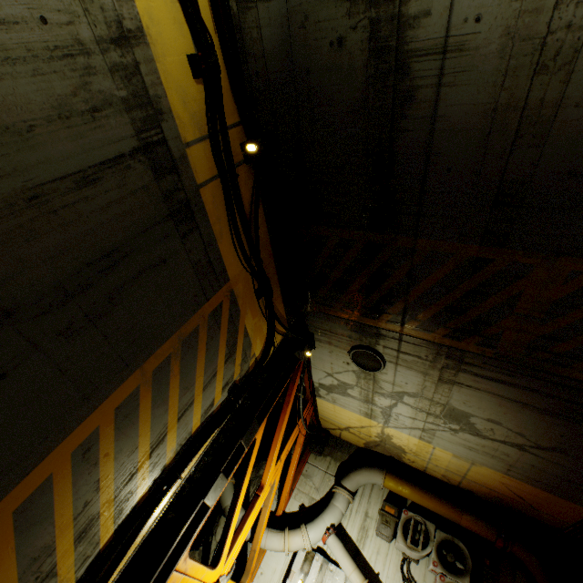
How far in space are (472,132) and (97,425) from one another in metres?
5.00

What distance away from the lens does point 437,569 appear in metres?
6.89

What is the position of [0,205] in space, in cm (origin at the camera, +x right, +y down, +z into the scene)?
(-191, -57, 192)

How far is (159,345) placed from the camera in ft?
10.8

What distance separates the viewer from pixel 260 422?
5.96 meters

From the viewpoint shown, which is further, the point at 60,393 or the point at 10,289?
the point at 60,393

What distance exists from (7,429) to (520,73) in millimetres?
5401

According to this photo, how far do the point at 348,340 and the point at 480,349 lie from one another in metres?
2.50

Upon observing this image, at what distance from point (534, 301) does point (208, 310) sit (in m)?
4.49

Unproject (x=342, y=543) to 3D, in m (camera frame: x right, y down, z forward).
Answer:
(1.34, 6.54, 7.57)

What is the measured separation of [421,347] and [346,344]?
5.37 feet

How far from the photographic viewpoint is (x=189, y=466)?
13.9 ft

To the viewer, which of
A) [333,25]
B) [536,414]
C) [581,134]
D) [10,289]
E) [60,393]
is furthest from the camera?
[536,414]

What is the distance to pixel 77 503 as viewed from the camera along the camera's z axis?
9.32 feet

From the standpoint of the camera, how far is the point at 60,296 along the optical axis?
2.33m

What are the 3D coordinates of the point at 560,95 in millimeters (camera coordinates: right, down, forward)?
(2552, -1861, 2764)

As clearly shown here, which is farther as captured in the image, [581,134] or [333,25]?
[333,25]

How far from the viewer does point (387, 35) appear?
3090 mm

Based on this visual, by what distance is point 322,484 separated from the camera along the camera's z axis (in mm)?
9086

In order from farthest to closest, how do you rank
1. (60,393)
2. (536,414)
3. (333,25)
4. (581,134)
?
(536,414) → (333,25) → (581,134) → (60,393)

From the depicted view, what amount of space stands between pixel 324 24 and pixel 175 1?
1612mm

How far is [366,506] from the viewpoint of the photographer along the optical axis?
27.9 ft
